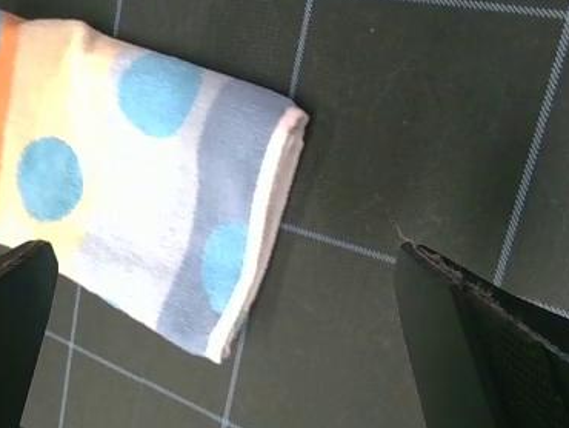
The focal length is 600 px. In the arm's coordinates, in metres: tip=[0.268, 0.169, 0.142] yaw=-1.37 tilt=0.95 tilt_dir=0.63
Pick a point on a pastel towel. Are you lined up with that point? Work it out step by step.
Pastel towel: at (17, 130)
Going straight down, the gripper lands at: (378, 215)
Gap right in the image: about -0.194 m
Gap up in the image: about 0.039 m
Image right, in the arm's axes = (cos(yaw), sin(yaw)) = (cos(-1.37), sin(-1.37)) = (0.199, -0.980)
Image up, in the arm's axes = (-sin(yaw), cos(yaw)) = (0.980, 0.199)
Move = gap right * image right + gap up * image up = -0.194 * (0.199, -0.980) + 0.039 * (0.980, 0.199) = (0.000, 0.198) m
Target = tip + move = (0.268, 0.169) + (0.000, 0.198) = (0.268, 0.367) m
Distance to move = sqrt(0.000^2 + 0.198^2) = 0.198 m
Lined up (within 0.02 m)? 0.198 >= 0.02, so no
